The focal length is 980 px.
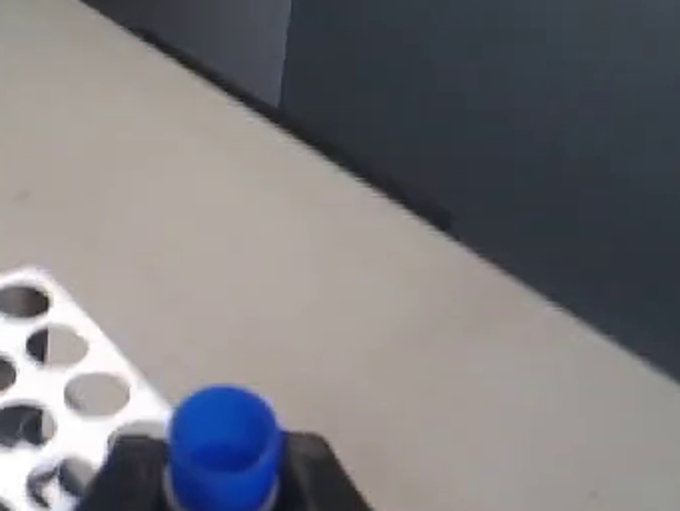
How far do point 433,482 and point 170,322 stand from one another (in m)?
0.146

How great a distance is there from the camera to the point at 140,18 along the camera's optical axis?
1429 millimetres

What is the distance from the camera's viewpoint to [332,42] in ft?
3.585

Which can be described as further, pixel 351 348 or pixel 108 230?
pixel 108 230

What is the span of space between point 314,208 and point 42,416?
1.038ft

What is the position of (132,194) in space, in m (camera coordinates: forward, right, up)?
(0.570, -0.122, 0.036)

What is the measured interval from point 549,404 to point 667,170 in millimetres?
400

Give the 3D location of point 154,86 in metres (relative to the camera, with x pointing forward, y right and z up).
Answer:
(0.706, -0.135, 0.123)

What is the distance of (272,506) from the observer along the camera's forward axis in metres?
0.109

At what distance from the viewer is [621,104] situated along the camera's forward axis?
0.831 metres

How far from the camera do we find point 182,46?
1.353 meters

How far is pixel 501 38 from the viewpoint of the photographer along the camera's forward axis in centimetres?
90.8

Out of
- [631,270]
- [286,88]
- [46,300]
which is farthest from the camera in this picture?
[286,88]

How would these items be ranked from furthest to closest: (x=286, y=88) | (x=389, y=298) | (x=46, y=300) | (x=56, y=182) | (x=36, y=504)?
(x=286, y=88) → (x=56, y=182) → (x=389, y=298) → (x=46, y=300) → (x=36, y=504)

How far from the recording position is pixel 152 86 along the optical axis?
70.6 centimetres

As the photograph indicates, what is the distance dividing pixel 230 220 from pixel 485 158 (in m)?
0.449

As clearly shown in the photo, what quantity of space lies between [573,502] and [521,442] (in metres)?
0.035

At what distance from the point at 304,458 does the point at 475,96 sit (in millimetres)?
868

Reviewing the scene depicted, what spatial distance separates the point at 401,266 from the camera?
55.2cm

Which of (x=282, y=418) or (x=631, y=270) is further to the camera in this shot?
(x=631, y=270)

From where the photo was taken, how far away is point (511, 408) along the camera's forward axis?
0.466 metres

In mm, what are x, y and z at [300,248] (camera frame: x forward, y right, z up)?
(550, -22, 4)

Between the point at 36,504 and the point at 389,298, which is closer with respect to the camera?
the point at 36,504
